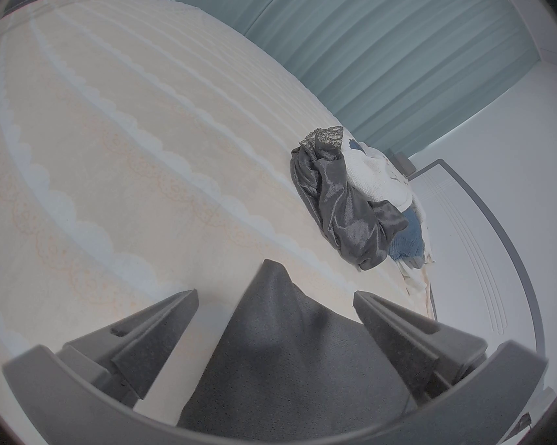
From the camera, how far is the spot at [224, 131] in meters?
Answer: 0.161 m.
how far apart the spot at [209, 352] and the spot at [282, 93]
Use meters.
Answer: 0.536 m.
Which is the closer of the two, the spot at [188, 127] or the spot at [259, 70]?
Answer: The spot at [188, 127].
